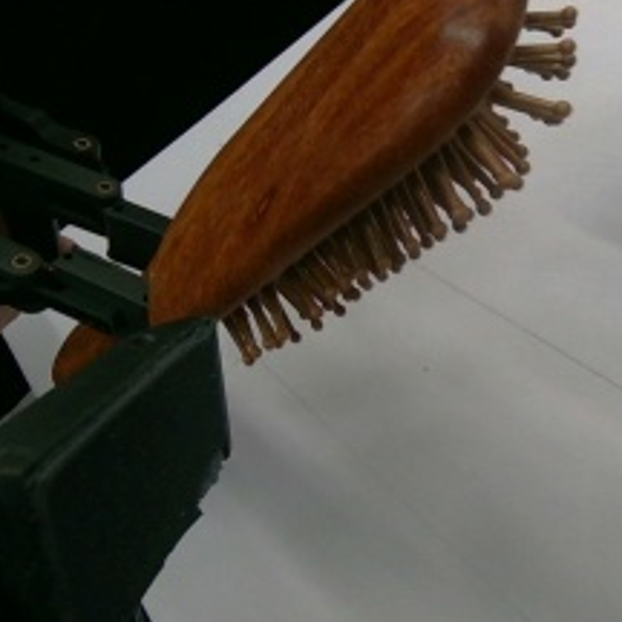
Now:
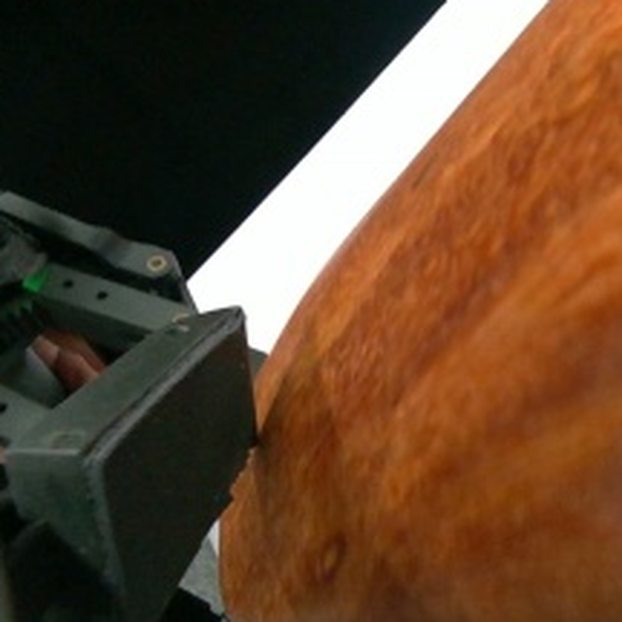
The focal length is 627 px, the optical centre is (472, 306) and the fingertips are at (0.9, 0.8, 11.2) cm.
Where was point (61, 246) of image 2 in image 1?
out of view
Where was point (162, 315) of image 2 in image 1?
[87, 180]
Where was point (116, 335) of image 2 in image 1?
[42, 195]
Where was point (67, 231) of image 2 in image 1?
[4, 106]
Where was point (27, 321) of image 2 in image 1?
out of view
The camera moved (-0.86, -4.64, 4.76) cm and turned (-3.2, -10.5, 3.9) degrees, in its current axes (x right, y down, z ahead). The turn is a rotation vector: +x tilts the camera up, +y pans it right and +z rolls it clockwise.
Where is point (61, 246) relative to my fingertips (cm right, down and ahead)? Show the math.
Match in image 1: out of view, so can't triangulate
Estimated depth ≈ 17.7 cm
Right of the camera = (x − centre x) × depth / focal length = (61 − 472) × 17.7 / 627 = -11.6 cm
Down from the camera = (y − centre y) × depth / focal length = (246 − 306) × 17.7 / 627 = -1.7 cm
Offset = (right, down, depth) − fingertips = (-11.6, -1.7, 17.7) − (0.9, 0.8, 11.2) = (-12.5, -2.5, 6.5) cm
Is that point where the fingertips would close? no
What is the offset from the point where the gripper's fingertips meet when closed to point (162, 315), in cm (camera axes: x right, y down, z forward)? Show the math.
Match in image 1: (87, 180)
Lens distortion: small
Without the rotation = (87, 180) rotated by (3.2, 10.5, -3.9) degrees = (219, 177)
Parallax in y = 177 − 315 = -138 px
Pixels from centre = 177 − 306 = -129 px
Depth = (focal length × move down − pixels from centre × move ahead) / parallax = (627 × (-4.64) − (-129) × 4.76) / (-138) = (-2909.28 − (-614.04)) / (-138) = -2295.24 / (-138) = 16.6 cm
Right of the camera = (x − centre x) × depth / focal length = (162 − 472) × 16.6 / 627 = -8.2 cm
Down from the camera = (y − centre y) × depth / focal length = (315 − 306) × 16.6 / 627 = 0.2 cm
Offset = (right, down, depth) − fingertips = (-8.2, 0.2, 16.6) − (0.9, 0.8, 11.2) = (-9.1, -0.6, 5.4) cm
Is that point where the fingertips would close? no
